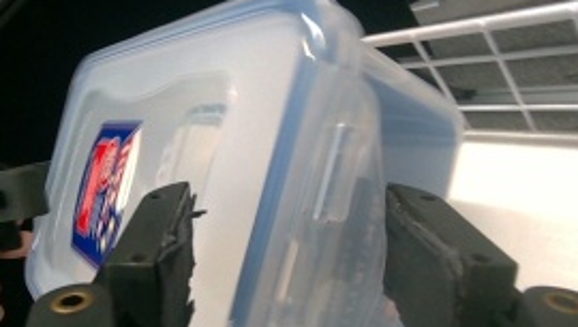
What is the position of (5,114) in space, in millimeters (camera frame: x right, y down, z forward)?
(-642, -113, 1003)

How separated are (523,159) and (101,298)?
0.41m

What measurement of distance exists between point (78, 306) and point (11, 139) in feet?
3.72

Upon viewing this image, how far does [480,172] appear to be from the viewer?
0.43 m

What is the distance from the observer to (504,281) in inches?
3.00

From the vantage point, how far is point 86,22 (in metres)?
1.12

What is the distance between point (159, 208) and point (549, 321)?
0.07 meters

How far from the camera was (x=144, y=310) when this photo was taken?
0.07m

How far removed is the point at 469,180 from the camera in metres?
0.43

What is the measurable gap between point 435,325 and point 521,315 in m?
0.01

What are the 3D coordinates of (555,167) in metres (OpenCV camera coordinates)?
(0.211, 0.004, 0.390)

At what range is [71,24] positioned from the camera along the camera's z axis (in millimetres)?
1091

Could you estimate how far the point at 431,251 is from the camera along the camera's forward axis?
0.09 m

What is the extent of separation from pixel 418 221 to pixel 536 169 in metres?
0.35

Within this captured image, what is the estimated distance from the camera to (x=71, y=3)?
42.79 inches

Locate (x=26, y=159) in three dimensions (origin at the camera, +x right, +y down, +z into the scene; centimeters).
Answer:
(-62.0, -1.1, 104.6)

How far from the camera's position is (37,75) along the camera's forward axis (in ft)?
3.43
